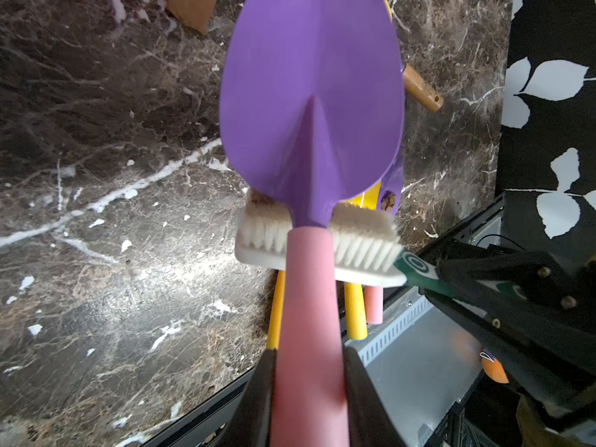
how far is the purple trowel at <312, 96> from the surface at <478, 33> in real life
[A] 109.8cm
[B] 53.2cm
[C] 226.8cm
-> [B]
The surface at <235, 266> and the surface at <325, 31>: distance?
[A] 19.8cm
[B] 32.4cm
[C] 7.4cm
[D] 12.1cm
-> [A]
Depth-wise, how much farther is the surface at <160, 108> than the surface at <277, 52>?
[A] 5.4cm
[B] 3.1cm
[C] 9.5cm
-> [C]
Any idea how far the surface at <277, 52> is from the surface at <160, 108>?
[A] 22.2cm
[B] 13.4cm
-> [B]
Would you say the purple trowel at <312, 96> is behind the surface at <235, 266>, depth-wise, from the camera's view?
[A] Yes
[B] No
-> [B]
Could you estimate how far the surface at <325, 31> is from the camera?
[A] 17.7cm
[B] 8.8cm
-> [B]
Tell me how much more distant the surface at <589, 102> is than the surface at <317, 344>.
[A] 41.1cm
[B] 75.0cm
[C] 136.9cm
[D] 22.5cm
-> [A]
